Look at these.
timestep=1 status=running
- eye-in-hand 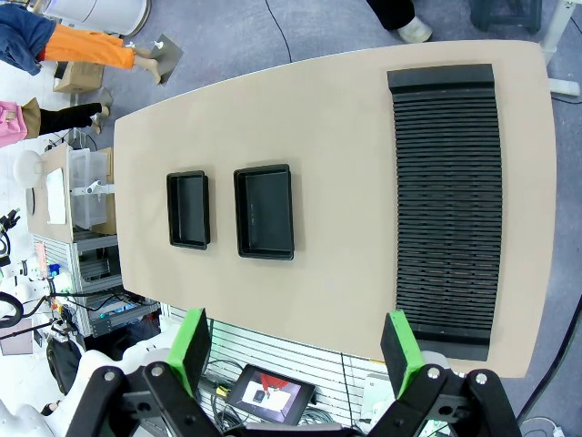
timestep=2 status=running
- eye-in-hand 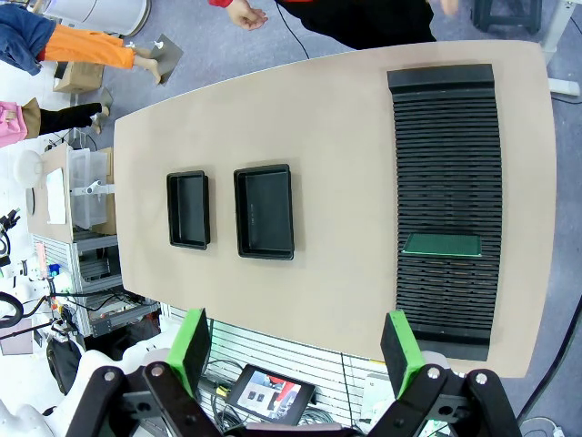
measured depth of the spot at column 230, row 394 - 0.887 metres
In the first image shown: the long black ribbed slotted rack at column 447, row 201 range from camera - 0.486 metres
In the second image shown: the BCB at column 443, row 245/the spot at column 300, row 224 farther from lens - the spot at column 300, row 224
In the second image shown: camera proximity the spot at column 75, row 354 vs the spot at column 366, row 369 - the spot at column 366, row 369
